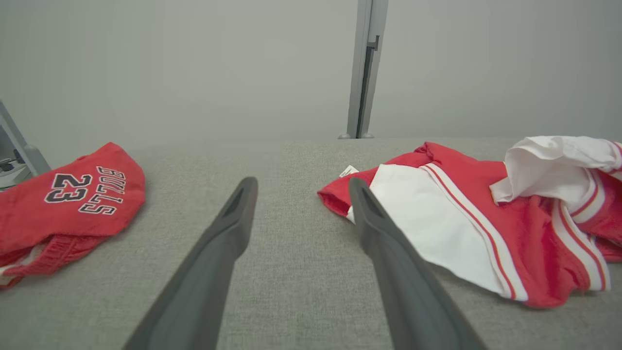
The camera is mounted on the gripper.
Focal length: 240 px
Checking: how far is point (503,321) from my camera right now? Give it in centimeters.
Around 16 centimeters.
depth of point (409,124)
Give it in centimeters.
Looks like 69 centimeters.
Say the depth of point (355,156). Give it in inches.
14 inches, roughly.
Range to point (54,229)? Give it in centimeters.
Maybe 19 centimeters.
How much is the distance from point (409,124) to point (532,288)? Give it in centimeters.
That's roughly 59 centimeters.
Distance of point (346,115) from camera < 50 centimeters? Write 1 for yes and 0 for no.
0
